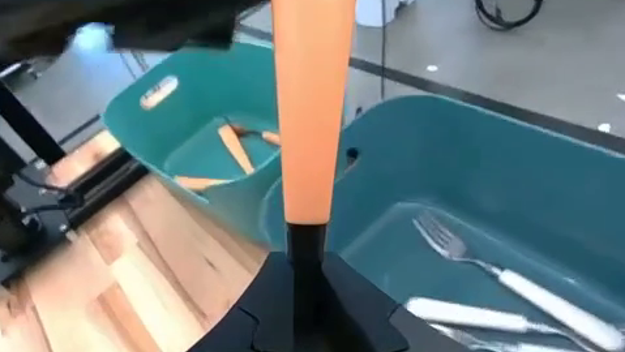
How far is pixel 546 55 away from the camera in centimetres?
187.9

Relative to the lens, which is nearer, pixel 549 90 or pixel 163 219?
pixel 163 219

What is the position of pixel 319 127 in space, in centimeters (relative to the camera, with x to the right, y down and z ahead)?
(0.1, -0.9, 8.4)

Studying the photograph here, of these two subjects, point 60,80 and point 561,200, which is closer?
point 561,200

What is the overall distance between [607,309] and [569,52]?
1.83 meters

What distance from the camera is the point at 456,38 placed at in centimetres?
212.4

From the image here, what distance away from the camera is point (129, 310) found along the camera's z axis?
1.392 feet

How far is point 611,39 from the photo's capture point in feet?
6.06

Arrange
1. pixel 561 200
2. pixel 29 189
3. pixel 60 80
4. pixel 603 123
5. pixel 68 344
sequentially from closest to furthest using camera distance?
pixel 561 200
pixel 68 344
pixel 29 189
pixel 603 123
pixel 60 80

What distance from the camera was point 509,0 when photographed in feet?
7.12

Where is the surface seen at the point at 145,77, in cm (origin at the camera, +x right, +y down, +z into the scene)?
(-21.6, -12.7, 53.0)

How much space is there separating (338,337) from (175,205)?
47.8 centimetres

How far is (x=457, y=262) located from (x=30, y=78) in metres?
3.60

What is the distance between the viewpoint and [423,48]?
2.14 m

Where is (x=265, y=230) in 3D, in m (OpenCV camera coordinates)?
(-0.035, 0.040, 0.309)

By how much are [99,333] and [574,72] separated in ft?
6.29

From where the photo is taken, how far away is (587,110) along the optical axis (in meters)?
1.63

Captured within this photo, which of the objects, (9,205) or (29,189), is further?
(29,189)

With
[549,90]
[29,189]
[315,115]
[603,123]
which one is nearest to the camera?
[315,115]

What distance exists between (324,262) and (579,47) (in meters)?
2.14

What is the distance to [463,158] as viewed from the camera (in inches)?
14.63

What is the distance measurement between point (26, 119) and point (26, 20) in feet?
4.57

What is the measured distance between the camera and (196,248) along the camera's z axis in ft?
1.52
